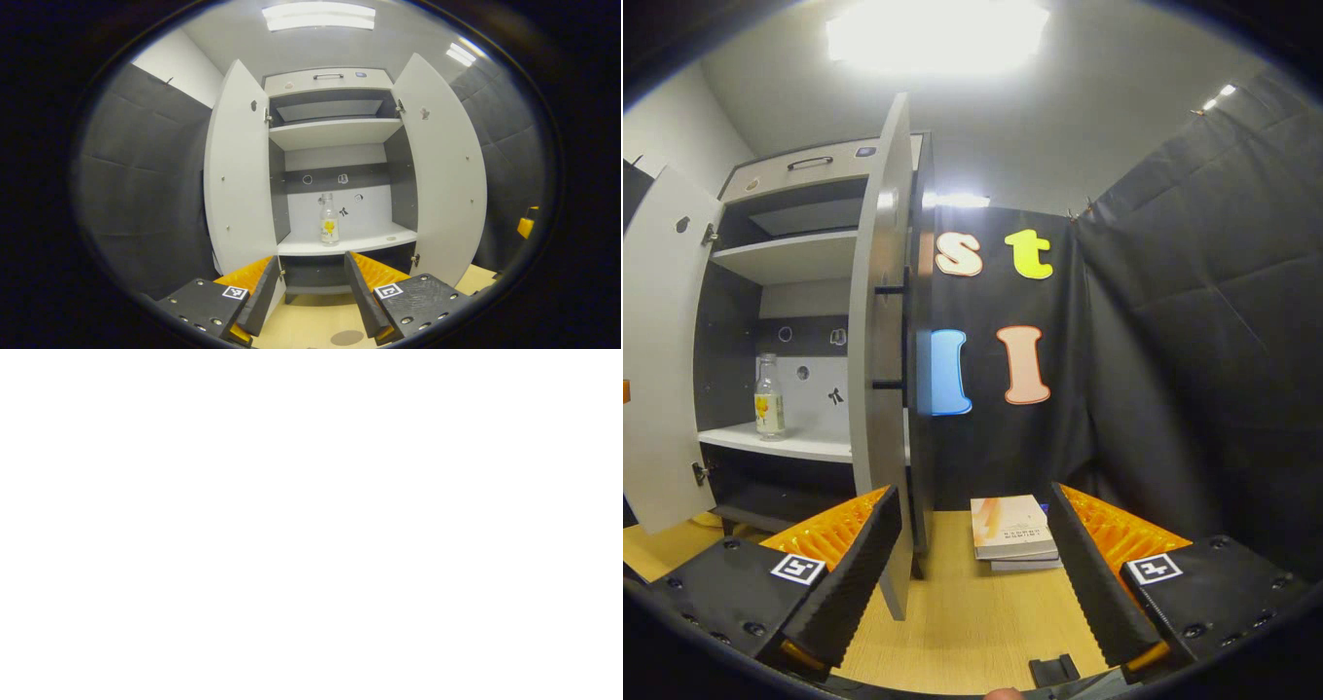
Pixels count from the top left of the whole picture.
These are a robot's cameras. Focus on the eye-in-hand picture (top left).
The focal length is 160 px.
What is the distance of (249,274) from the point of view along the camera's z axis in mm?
106

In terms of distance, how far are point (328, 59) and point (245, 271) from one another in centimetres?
267.3

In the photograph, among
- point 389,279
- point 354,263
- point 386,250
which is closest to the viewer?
point 389,279

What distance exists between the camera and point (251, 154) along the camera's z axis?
394 mm

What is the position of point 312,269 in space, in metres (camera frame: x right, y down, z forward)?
(0.015, 0.507, 0.621)

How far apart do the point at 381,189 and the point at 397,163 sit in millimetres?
184

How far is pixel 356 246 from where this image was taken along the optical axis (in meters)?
0.44

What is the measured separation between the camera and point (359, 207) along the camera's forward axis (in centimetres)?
71.4

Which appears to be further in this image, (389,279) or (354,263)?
(354,263)

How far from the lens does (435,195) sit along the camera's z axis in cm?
32.5

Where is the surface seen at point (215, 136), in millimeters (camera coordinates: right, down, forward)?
(-174, -85, 240)

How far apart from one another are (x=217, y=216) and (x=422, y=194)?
0.55 m

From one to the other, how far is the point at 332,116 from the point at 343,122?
0.962 feet

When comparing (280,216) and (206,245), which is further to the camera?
(206,245)

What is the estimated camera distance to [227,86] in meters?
0.26

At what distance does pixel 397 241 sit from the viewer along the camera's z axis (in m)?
0.41

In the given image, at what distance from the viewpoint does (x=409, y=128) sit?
1.426 ft
